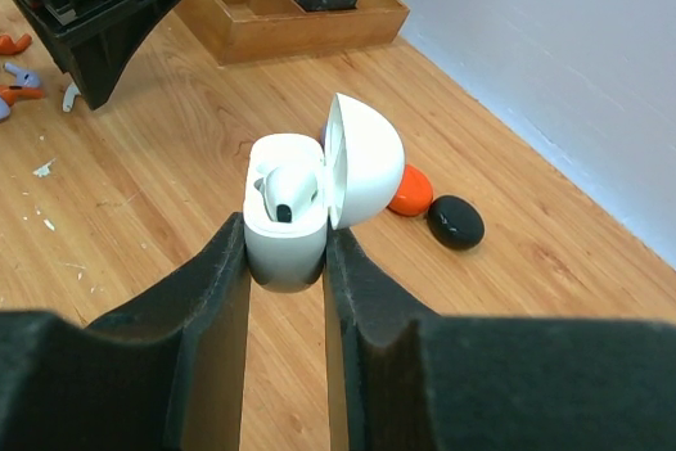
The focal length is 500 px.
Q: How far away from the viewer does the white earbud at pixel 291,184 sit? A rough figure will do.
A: 12 centimeters.
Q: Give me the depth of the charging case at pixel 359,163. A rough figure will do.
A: 11 centimeters.
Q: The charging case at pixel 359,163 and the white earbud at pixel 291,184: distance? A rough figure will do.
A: 2 centimeters.
